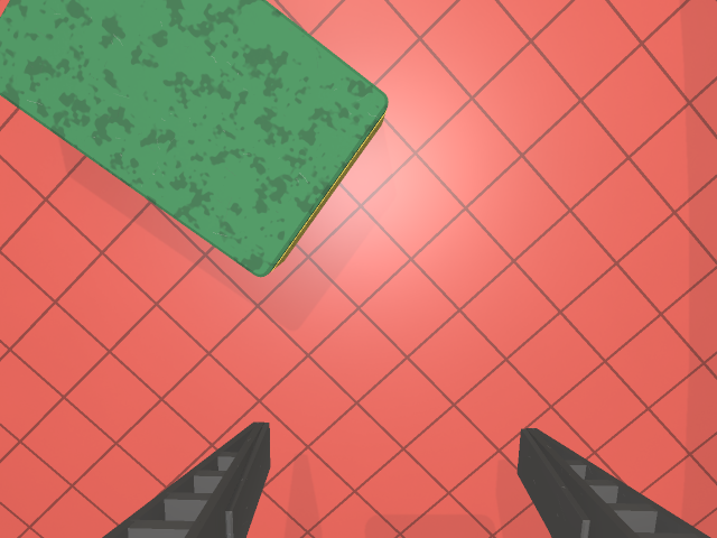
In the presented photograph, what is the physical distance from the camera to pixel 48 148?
0.15 m

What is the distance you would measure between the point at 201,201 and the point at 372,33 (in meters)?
0.08

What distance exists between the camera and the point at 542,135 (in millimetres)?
148

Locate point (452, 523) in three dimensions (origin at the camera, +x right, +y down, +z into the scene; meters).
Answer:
(0.037, 0.101, 0.171)

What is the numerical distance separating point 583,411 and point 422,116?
12.5 cm

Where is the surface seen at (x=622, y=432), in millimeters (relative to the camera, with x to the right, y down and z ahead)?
(101, 62, 165)

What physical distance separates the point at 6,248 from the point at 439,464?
0.18 m

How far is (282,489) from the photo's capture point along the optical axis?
0.17 meters

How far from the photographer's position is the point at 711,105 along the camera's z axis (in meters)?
0.15

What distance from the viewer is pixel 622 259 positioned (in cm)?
15.4

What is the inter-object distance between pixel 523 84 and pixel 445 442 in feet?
0.43

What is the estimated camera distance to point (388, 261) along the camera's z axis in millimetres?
155

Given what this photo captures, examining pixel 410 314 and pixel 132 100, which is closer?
pixel 132 100

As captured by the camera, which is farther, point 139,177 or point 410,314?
point 410,314

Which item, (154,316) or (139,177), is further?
(154,316)

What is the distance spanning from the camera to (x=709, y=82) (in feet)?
0.47

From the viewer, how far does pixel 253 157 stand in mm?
120
